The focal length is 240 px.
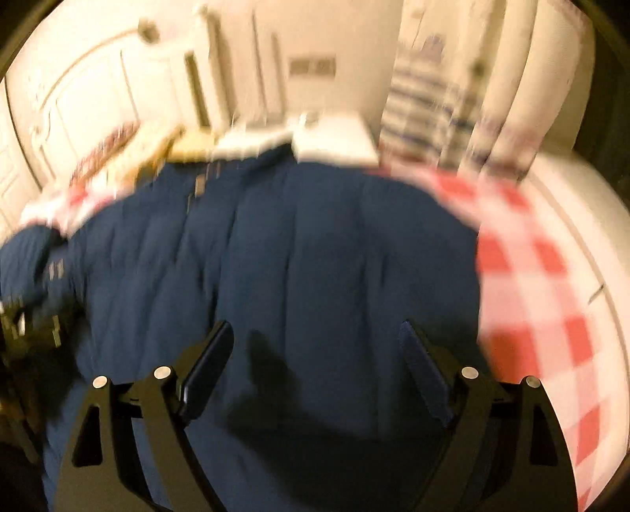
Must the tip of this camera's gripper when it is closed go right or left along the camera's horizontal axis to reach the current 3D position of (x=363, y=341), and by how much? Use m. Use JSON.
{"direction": "right", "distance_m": 0.027}

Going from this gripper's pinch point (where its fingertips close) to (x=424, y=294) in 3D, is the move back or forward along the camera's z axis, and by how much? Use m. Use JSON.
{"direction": "forward", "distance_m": 0.023}

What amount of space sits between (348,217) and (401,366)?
0.427ft

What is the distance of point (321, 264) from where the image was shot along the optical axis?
18.1 cm

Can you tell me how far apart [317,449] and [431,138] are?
2.249ft

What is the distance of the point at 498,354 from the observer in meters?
0.139

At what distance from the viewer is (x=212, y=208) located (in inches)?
8.91

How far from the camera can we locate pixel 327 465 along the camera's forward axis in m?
0.093

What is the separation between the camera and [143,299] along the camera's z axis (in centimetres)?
16.9

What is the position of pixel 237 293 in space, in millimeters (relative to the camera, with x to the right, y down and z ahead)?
(-56, 23, 165)

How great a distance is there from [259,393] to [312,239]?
0.123 metres

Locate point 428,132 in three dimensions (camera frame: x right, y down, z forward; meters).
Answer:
(0.300, -0.343, 0.534)

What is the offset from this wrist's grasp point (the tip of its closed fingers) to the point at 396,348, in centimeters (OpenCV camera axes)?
(4.7, 1.6, 0.4)

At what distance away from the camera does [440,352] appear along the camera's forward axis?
0.269ft

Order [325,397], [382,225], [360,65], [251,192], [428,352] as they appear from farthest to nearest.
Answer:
[360,65]
[251,192]
[382,225]
[325,397]
[428,352]

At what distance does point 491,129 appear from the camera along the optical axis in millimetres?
243

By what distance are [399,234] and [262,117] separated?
33.34 inches

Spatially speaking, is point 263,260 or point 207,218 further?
point 207,218

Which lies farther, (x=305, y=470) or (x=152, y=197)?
(x=152, y=197)

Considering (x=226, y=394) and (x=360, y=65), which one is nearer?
(x=226, y=394)

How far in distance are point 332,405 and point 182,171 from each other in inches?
12.42

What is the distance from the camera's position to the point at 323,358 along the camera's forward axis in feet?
0.441

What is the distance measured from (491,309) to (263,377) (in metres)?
0.184

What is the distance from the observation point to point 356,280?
0.553 feet

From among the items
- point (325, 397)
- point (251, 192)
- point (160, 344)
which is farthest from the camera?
point (251, 192)

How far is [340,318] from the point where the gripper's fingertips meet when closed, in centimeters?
2.6

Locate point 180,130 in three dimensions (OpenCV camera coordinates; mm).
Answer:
(-563, -536, 782)
